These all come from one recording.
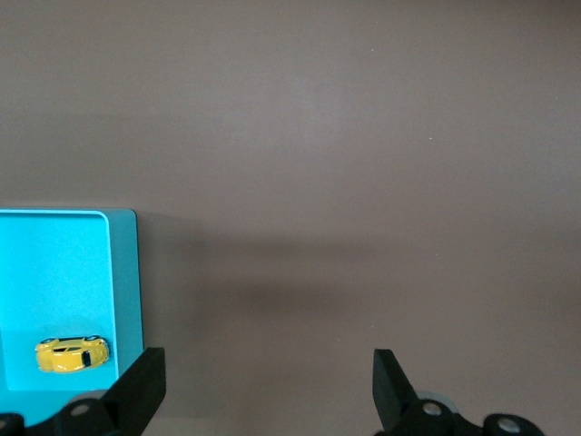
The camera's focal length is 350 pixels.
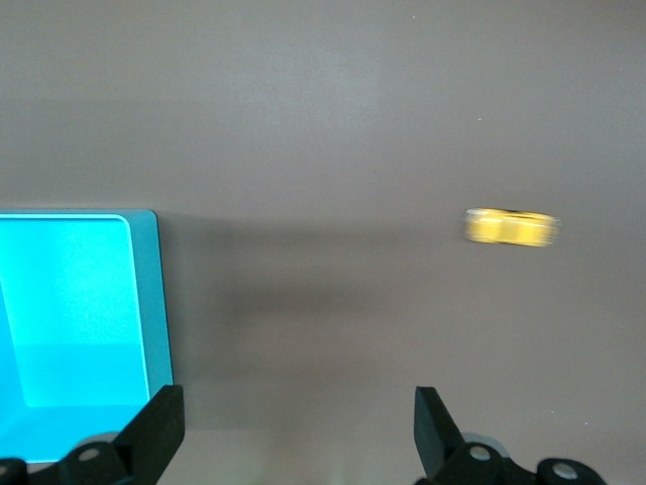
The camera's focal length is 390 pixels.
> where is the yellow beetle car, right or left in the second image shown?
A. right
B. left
A
